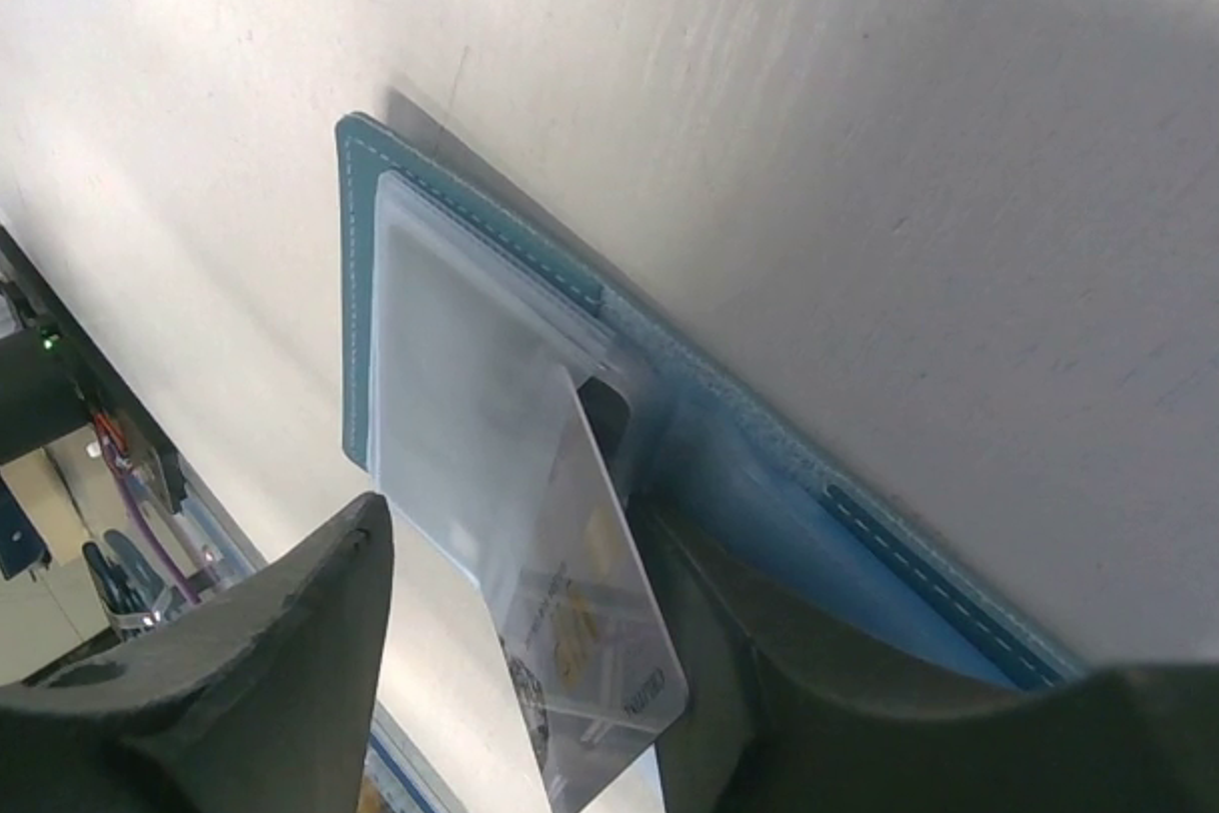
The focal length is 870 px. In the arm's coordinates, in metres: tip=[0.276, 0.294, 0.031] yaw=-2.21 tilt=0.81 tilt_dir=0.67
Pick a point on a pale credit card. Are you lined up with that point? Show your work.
Pale credit card: pixel (589, 619)
Spot straight below the gripper: (523, 500)
Gap right in the picture ~ 0.024 m
Gap up in the picture ~ -0.001 m
Picture right, in the arm's axes = (cos(yaw), sin(yaw)) = (cos(-2.21), sin(-2.21)) = (-0.597, -0.803)
Picture up, in the arm's axes = (-sin(yaw), cos(yaw)) = (0.803, -0.597)
Move = gap right * picture right + gap up * picture up = 0.024 * (-0.597, -0.803) + (-0.001) * (0.803, -0.597) = (-0.015, -0.019) m
Goal = tip + move = (0.276, 0.294) + (-0.015, -0.019) = (0.261, 0.275) m
Length of the move = sqrt((-0.015)**2 + (-0.019)**2) = 0.024 m
Lined up (within 0.02 m)? 0.024 >= 0.02, so no
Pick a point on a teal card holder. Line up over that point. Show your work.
Teal card holder: pixel (709, 429)
Spot straight below the gripper: (523, 500)
Gap right in the picture ~ 0.029 m
Gap up in the picture ~ 0.029 m
Picture right, in the arm's axes = (cos(yaw), sin(yaw)) = (cos(-2.21), sin(-2.21)) = (-0.597, -0.803)
Picture up, in the arm's axes = (-sin(yaw), cos(yaw)) = (0.803, -0.597)
Move = gap right * picture right + gap up * picture up = 0.029 * (-0.597, -0.803) + 0.029 * (0.803, -0.597) = (0.006, -0.041) m
Goal = tip + move = (0.276, 0.294) + (0.006, -0.041) = (0.282, 0.253) m
Length of the move = sqrt(0.006**2 + (-0.041)**2) = 0.041 m
Lined up before moving (within 0.02 m)? 0.041 >= 0.02, so no
